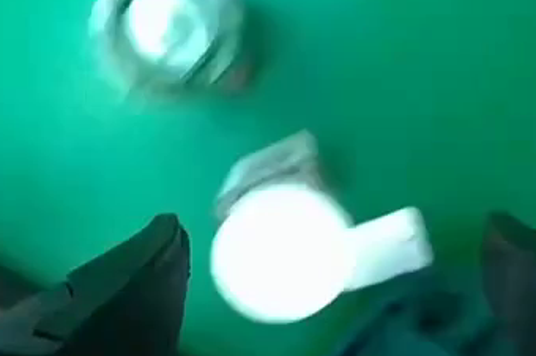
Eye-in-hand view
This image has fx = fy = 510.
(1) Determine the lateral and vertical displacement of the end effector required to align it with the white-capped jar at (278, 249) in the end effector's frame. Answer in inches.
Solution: 0.5 in to the left, then 1.4 in down
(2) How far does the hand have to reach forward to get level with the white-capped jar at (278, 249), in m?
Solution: approximately 0.055 m
